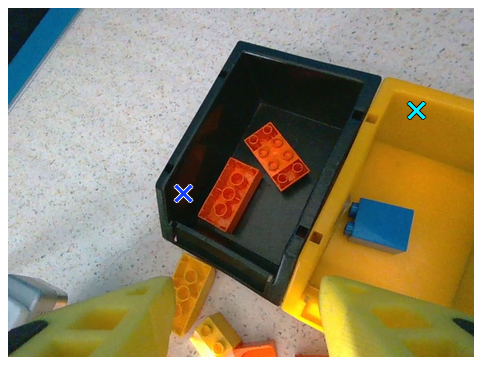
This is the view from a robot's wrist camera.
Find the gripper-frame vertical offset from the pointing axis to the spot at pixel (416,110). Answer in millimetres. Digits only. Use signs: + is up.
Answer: 32
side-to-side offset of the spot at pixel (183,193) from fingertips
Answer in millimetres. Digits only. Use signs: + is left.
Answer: 52
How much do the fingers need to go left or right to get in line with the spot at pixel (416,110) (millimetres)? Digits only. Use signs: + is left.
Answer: -119
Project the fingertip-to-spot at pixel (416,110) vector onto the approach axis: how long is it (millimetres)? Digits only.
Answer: 132
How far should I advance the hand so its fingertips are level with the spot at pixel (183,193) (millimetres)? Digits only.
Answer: 149
